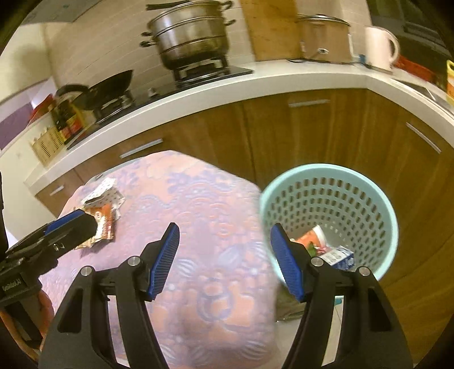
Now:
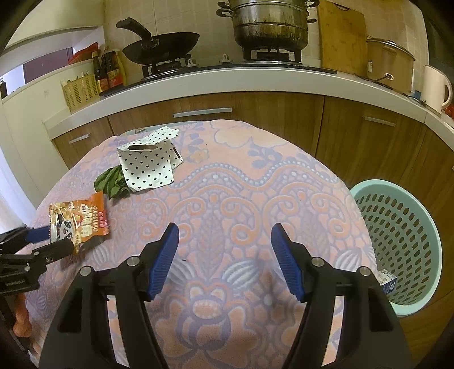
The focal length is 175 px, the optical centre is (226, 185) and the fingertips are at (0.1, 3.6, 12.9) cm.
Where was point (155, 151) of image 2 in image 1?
[104, 198]
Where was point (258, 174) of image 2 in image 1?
[170, 198]
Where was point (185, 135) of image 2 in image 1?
[127, 175]
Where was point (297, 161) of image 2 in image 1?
[201, 178]
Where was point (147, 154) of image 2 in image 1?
[101, 201]
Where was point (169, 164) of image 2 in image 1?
[115, 204]
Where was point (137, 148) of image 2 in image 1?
[91, 201]
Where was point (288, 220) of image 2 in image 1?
[186, 230]
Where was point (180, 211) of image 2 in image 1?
[124, 237]
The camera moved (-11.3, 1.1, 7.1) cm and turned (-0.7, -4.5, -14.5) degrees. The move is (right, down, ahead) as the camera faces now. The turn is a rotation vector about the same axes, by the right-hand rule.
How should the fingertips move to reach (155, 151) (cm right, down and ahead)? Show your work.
Match in image 1: (104, 198)
Lens distortion: too large to triangulate
Depth ≈ 23.4 cm
Right of the camera ≈ -10.2 cm
Down from the camera ≈ -4.8 cm
Offset = (right, down, depth) − fingertips = (-10.2, -4.8, 23.4) − (0.1, 3.6, 12.9) = (-10.3, -8.4, 10.5) cm
Is that point where the fingertips would close? no
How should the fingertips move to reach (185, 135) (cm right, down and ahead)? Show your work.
Match in image 1: (127, 175)
Lens distortion: too large to triangulate
Depth ≈ 30.9 cm
Right of the camera ≈ -7.5 cm
Down from the camera ≈ -9.2 cm
Offset = (right, down, depth) − fingertips = (-7.5, -9.2, 30.9) − (0.1, 3.6, 12.9) = (-7.6, -12.8, 18.0) cm
Is that point where the fingertips would close? no
